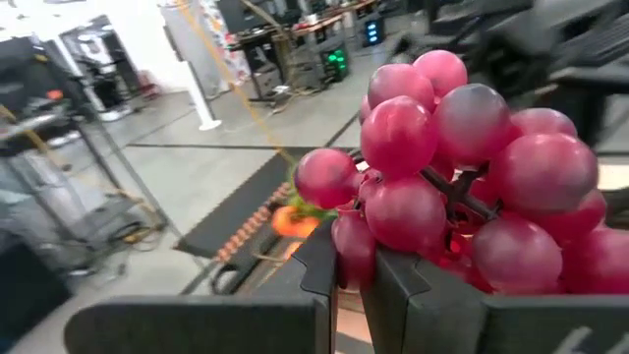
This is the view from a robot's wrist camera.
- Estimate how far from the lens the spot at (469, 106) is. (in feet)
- 0.3 ft
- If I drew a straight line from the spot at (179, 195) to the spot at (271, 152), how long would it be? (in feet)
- 3.1 ft
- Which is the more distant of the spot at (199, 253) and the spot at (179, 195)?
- the spot at (179, 195)
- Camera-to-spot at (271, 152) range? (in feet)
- 10.6 ft
